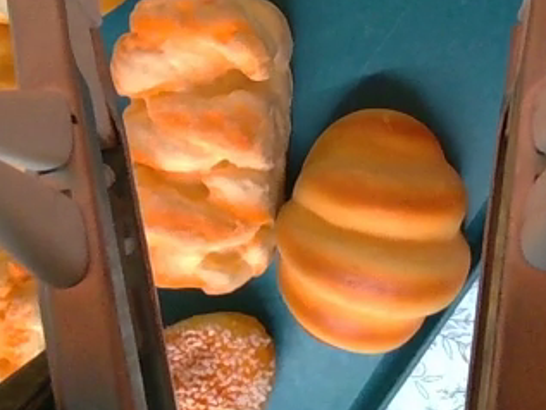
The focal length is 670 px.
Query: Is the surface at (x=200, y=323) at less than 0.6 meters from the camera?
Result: yes
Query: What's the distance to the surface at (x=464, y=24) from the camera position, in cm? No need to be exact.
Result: It's 23 centimeters away.
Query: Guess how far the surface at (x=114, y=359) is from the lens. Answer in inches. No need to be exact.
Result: Depth: 3 inches.
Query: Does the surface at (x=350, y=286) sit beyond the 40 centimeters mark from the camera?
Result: no
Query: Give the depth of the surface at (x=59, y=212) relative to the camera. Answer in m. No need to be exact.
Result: Somewhere near 0.08 meters.
